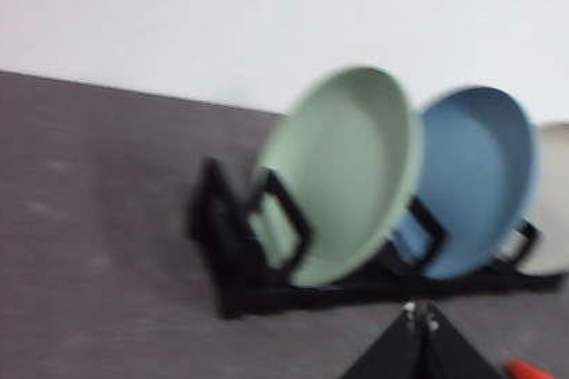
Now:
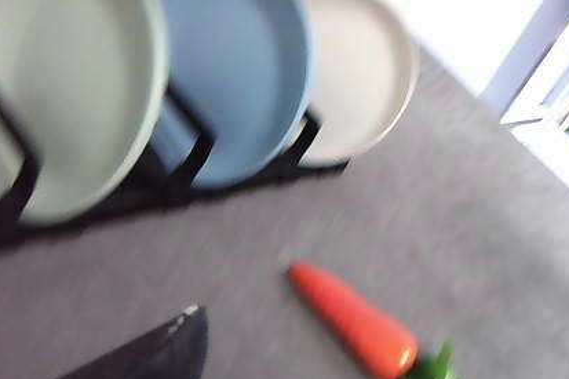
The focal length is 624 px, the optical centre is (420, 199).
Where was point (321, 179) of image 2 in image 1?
[540, 294]
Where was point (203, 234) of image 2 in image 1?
hidden
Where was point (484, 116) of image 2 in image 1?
out of view
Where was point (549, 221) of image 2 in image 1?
out of view
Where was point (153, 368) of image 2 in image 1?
on the gripper
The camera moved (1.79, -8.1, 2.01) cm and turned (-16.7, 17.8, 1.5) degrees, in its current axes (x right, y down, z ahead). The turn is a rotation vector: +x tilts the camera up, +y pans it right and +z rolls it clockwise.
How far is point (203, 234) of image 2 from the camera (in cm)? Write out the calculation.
In image 1: hidden, so can't triangulate
Estimated depth ≈ 53.2 cm
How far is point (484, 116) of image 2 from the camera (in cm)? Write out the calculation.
In image 1: out of view, so can't triangulate
Estimated depth ≈ 103.0 cm
